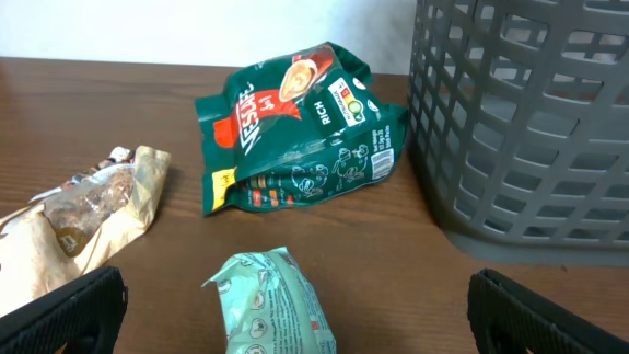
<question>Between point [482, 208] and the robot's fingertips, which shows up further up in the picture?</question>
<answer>point [482, 208]</answer>
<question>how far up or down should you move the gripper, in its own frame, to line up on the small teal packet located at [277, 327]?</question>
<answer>10.1 centimeters down</answer>
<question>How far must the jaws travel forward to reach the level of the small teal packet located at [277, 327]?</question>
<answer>6.9 centimeters</answer>
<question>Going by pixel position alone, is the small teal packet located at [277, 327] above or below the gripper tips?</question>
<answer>below</answer>
